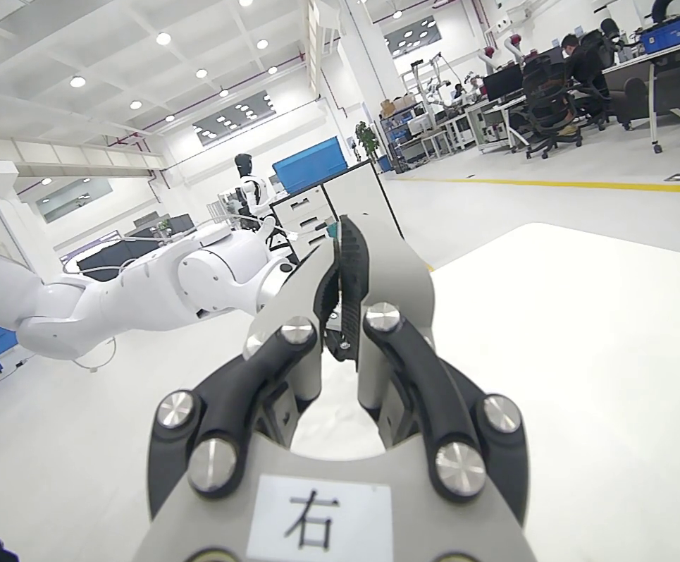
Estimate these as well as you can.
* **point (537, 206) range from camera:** 102.3 in
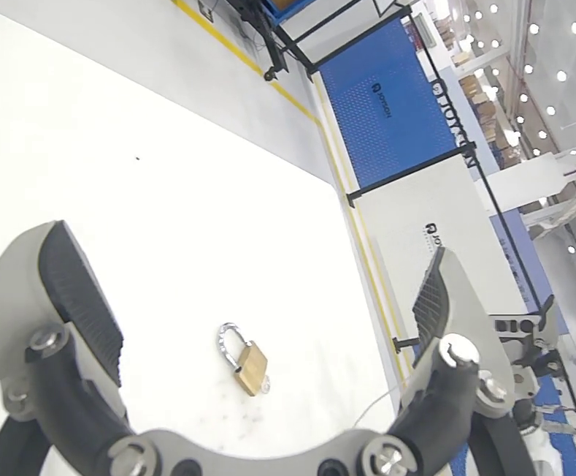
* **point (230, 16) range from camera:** 96.3 in
